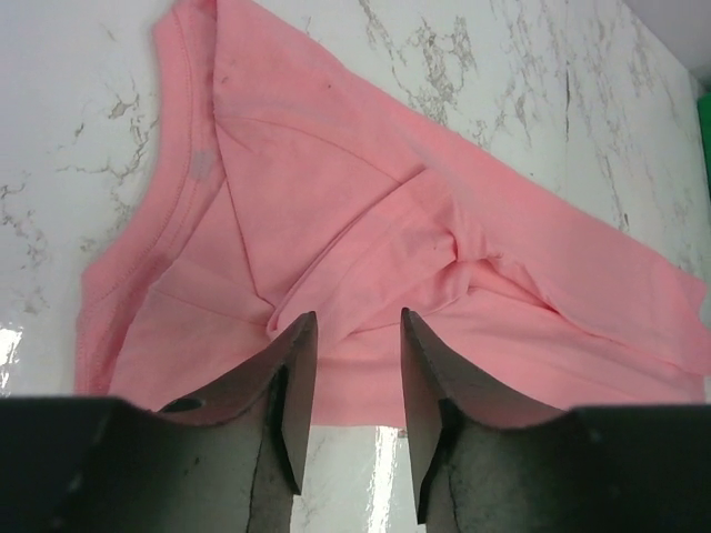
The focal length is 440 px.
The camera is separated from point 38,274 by 18.5 cm.
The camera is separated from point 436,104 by 33.8 cm.
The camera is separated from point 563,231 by 40.5 cm.
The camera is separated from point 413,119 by 32.1 cm.
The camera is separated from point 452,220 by 29.6 cm.
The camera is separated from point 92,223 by 19.9 cm.
